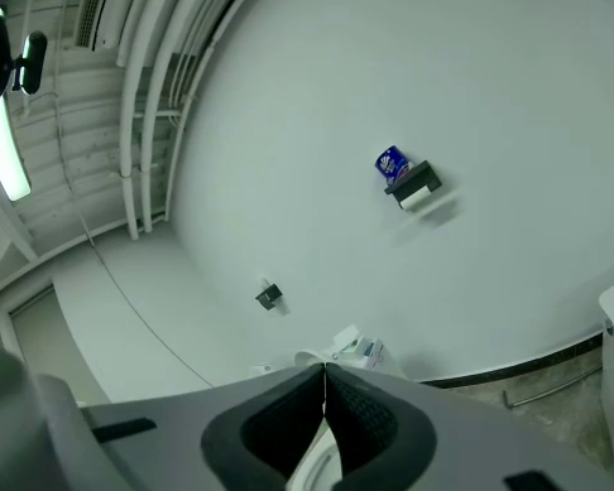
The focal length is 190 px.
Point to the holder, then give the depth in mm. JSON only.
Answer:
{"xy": [415, 186], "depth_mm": 612}

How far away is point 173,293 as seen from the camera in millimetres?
1862

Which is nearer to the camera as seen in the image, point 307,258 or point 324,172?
point 324,172

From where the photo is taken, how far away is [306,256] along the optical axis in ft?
3.44

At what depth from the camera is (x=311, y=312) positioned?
3.924 feet

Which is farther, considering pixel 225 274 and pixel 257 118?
pixel 225 274

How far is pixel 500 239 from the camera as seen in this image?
1.568ft

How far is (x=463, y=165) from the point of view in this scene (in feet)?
1.64

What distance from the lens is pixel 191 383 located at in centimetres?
148.7

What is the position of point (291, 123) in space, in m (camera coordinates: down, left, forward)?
(-0.569, 0.081, 0.828)

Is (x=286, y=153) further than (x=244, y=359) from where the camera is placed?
No

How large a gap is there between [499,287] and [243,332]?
231.7 centimetres

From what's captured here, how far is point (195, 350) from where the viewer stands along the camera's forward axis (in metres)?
1.69

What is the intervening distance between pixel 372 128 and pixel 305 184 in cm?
38.8

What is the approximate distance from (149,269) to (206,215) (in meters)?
1.06

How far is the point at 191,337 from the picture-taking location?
173.4 centimetres

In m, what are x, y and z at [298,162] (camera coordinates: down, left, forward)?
(-0.392, 0.043, 0.877)

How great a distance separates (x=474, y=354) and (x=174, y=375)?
2401mm
